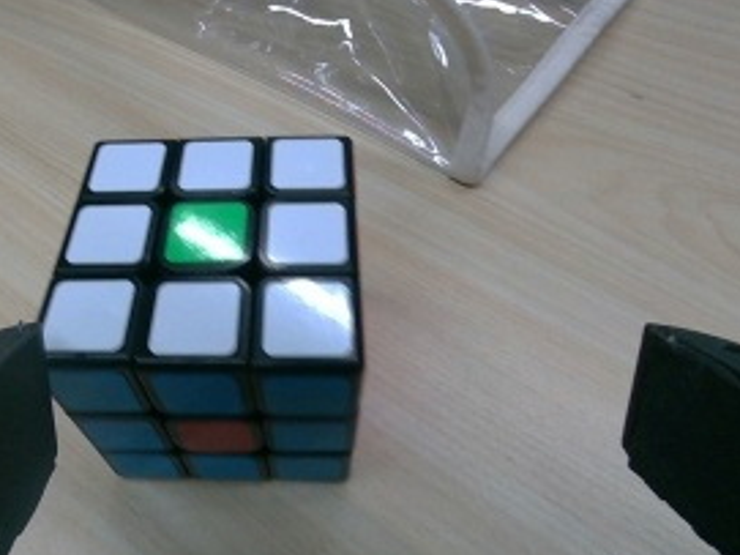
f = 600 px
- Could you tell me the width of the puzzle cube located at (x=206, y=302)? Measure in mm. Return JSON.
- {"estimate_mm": 54}
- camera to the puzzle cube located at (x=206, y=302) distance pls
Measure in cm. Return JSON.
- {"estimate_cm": 10.2}
